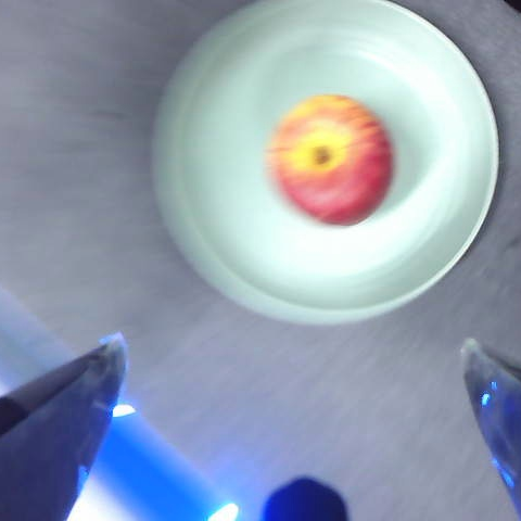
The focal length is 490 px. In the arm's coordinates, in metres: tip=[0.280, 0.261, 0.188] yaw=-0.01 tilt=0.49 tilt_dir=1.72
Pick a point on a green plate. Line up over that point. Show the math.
Green plate: pixel (278, 53)
Spot straight below the gripper: (317, 332)
Error right in the image ≈ -0.026 m
Error up in the image ≈ 0.178 m
Image right, in the arm's axes = (cos(yaw), sin(yaw)) = (cos(-0.01), sin(-0.01)) = (1.000, -0.010)
Image up, in the arm's axes = (-sin(yaw), cos(yaw)) = (0.010, 1.000)
Move = error right × image right + error up × image up = -0.026 × (1.000, -0.010) + 0.178 × (0.010, 1.000) = (-0.024, 0.178) m
New position = tip + move = (0.280, 0.261) + (-0.024, 0.178) = (0.256, 0.439) m
Length of the move = √((-0.024)² + 0.178²) = 0.180 m
Lined up to begin with (within 0.02 m)? 0.180 ≥ 0.02, so no
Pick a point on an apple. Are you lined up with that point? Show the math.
Apple: pixel (330, 151)
Spot straight below the gripper: (317, 332)
Error right in the image ≈ 0.008 m
Error up in the image ≈ 0.093 m
Image right, in the arm's axes = (cos(yaw), sin(yaw)) = (cos(-0.01), sin(-0.01)) = (1.000, -0.010)
Image up, in the arm's axes = (-sin(yaw), cos(yaw)) = (0.010, 1.000)
Move = error right × image right + error up × image up = 0.008 × (1.000, -0.010) + 0.093 × (0.010, 1.000) = (0.009, 0.093) m
New position = tip + move = (0.280, 0.261) + (0.009, 0.093) = (0.289, 0.354) m
Length of the move = √(0.009² + 0.093²) = 0.093 m
Lined up (within 0.02 m)? 0.093 ≥ 0.02, so no
